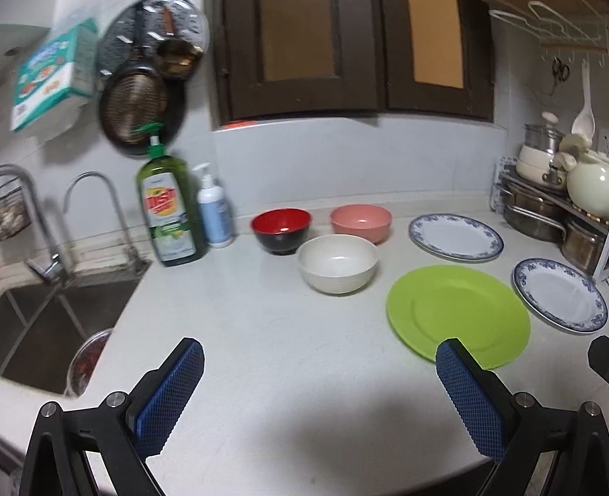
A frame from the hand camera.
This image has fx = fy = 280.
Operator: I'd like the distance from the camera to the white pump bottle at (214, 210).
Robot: 20.9 in
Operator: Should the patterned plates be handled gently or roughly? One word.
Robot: Gently
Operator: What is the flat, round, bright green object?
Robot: A green plate
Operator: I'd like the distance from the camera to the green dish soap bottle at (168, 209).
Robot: 18.5 in
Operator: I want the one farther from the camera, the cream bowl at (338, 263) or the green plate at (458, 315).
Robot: the cream bowl
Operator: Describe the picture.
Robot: A two-fingered gripper reaches over a white kitchen counter holding bowls, plates and bottles, with a sink on the left and pots on the right.
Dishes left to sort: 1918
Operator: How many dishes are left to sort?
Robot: There are 1918 dishes left to sort.
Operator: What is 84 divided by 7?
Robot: 84 divided by 7 is 12.
